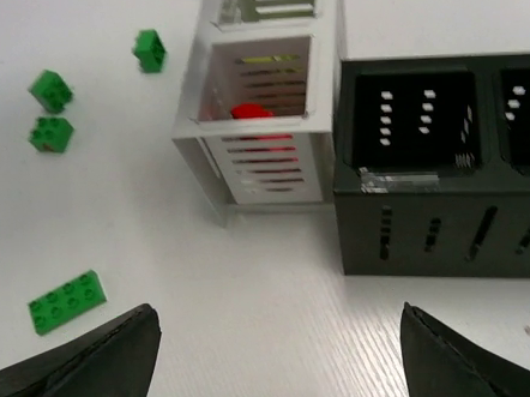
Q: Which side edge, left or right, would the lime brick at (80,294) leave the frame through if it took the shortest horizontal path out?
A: left
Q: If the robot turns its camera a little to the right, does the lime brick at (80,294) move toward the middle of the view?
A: no
